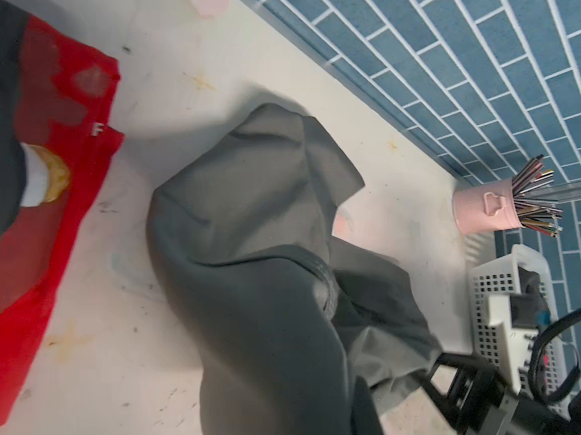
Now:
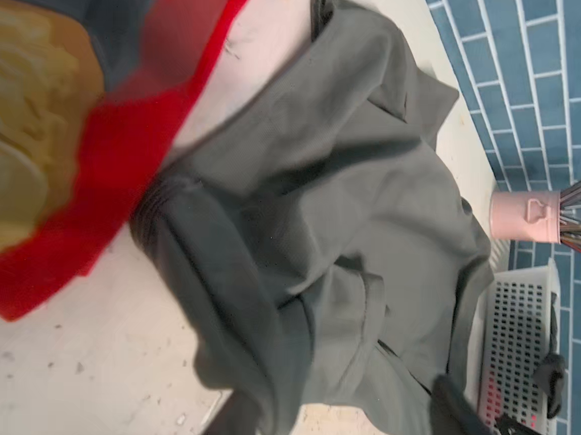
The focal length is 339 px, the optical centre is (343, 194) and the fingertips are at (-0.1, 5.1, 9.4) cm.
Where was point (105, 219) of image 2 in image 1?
[0, 389]
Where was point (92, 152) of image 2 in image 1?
out of view
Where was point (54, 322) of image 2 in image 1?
out of view
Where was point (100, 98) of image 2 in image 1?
out of view
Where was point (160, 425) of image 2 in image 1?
out of view
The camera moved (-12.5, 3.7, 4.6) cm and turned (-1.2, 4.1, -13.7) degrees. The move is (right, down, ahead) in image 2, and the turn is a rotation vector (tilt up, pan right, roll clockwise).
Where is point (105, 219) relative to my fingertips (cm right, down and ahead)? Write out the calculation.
Match in image 1: (0, 389)
Lens distortion: small
Without the rotation = (0, 389) rotated by (1.2, -4.1, 13.7) degrees = (-89, 300)
Disparity in x = -89 - 105 = -194 px
Pixels from centre = -89 - 343 = -432 px
Depth = (focal length * move right - pixels from centre * move ahead) / disparity = (339 * (-12.5) - (-432) * 4.6) / (-194) = (-4237.5 - (-1987.2)) / (-194) = -2250.3 / (-194) = 11.6 cm
Right of the camera = (x - centre x) * depth / focal length = (105 - 343) * 11.6 / 339 = -8.1 cm
Down from the camera = (y - centre y) * depth / focal length = (219 - 194) * 11.6 / 339 = 0.9 cm
From the fingertips = (right, down, depth) - fingertips = (-8.1, 0.9, 11.6) - (-0.1, 5.1, 9.4) = (-8.0, -4.2, 2.2) cm
Between the fingers? no
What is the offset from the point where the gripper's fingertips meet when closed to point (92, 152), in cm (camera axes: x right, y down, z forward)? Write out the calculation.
Match in image 1: out of view, so can't triangulate
Depth by eye: about 10.3 cm
Right of the camera = (x - centre x) * depth / focal length = (92 - 343) * 10.3 / 339 = -7.6 cm
Down from the camera = (y - centre y) * depth / focal length = (152 - 194) * 10.3 / 339 = -1.3 cm
From the fingertips = (right, down, depth) - fingertips = (-7.6, -1.3, 10.3) - (-0.1, 5.1, 9.4) = (-7.5, -6.4, 0.9) cm
Between the fingers? no
